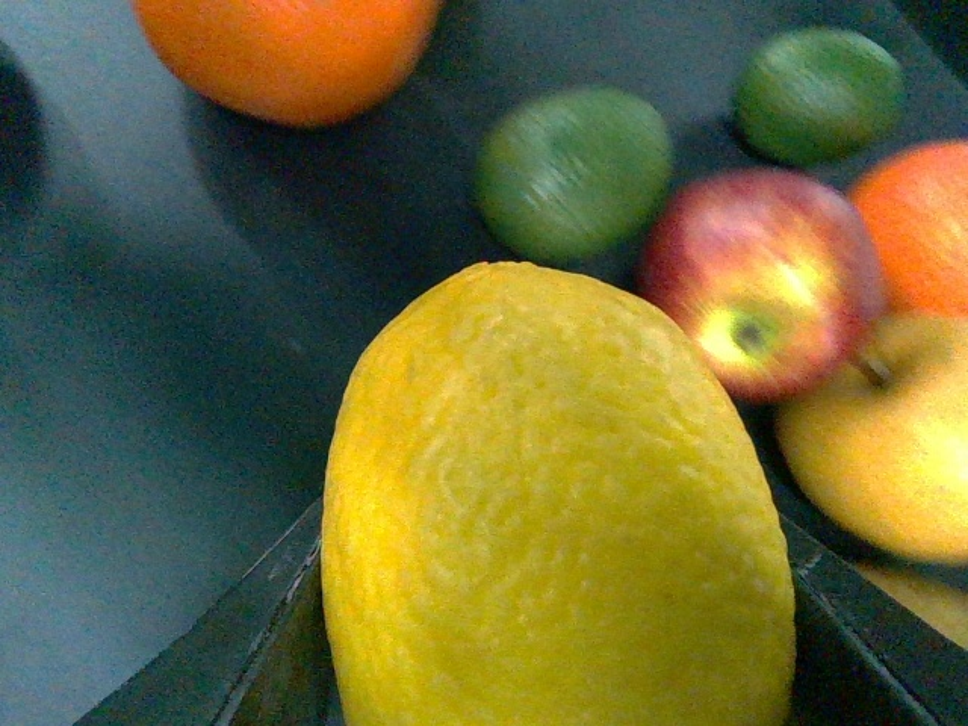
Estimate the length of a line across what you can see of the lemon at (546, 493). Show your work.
Real span ≈ 5.5 cm
Opposite edges: (324, 493), (770, 493)
Apparent span = 770 − 324 = 446 px
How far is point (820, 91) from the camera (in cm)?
24.8
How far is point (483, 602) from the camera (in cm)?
6.1
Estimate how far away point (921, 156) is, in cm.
22.7
